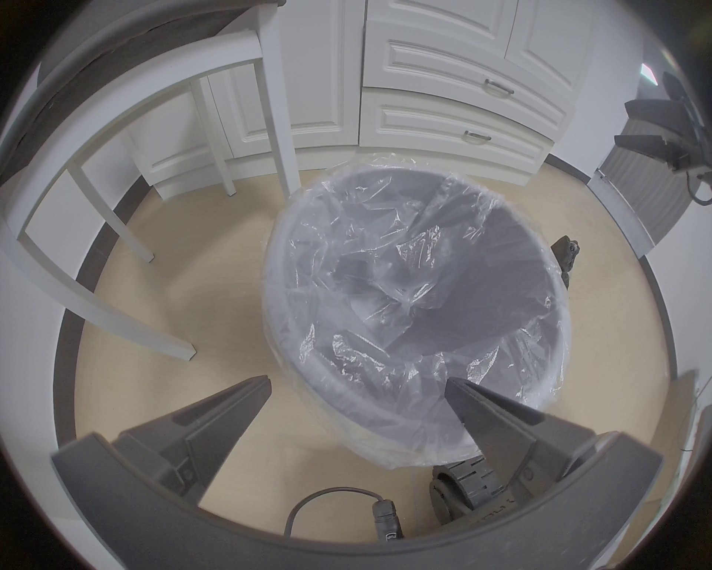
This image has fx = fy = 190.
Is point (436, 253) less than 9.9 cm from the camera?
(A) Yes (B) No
B

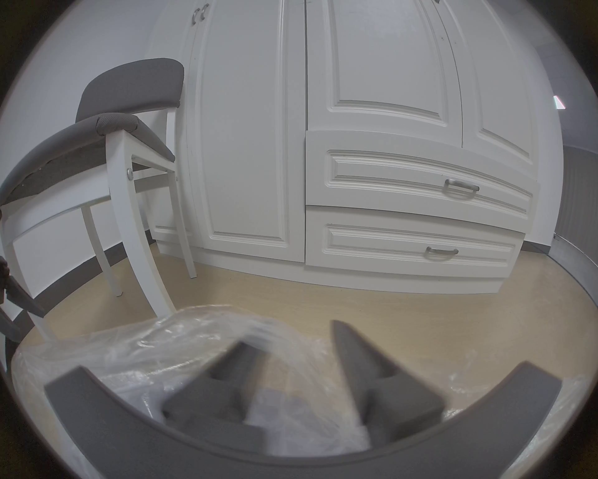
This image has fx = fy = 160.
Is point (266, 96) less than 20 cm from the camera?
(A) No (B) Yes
A

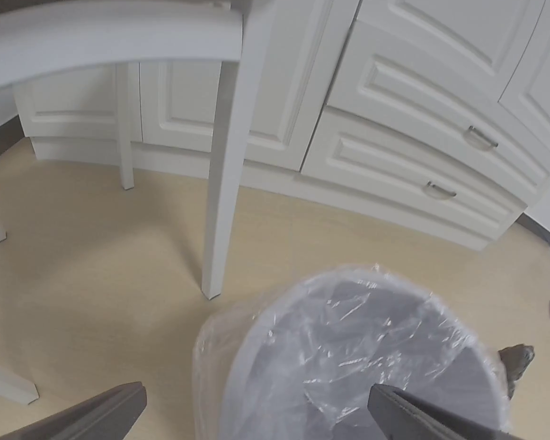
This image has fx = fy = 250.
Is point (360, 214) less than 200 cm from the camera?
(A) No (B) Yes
B

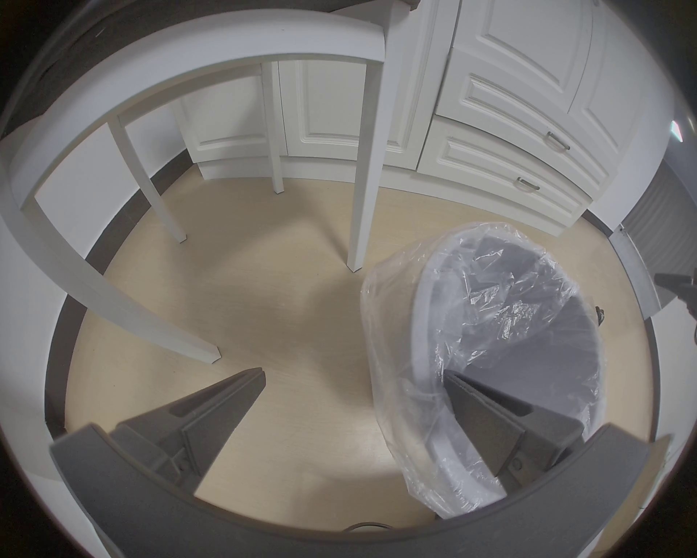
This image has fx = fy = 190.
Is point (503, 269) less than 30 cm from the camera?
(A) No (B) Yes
B

